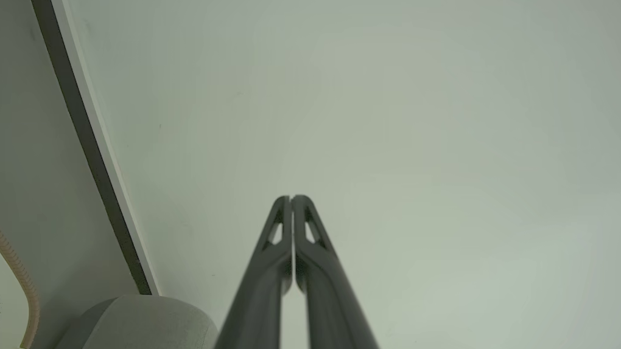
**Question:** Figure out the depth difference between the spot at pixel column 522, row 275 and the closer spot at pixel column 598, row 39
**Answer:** 33.3 centimeters

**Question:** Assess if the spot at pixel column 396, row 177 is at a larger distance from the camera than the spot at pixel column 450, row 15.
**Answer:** yes

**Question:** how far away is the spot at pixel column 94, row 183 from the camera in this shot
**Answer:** 69.6 centimeters

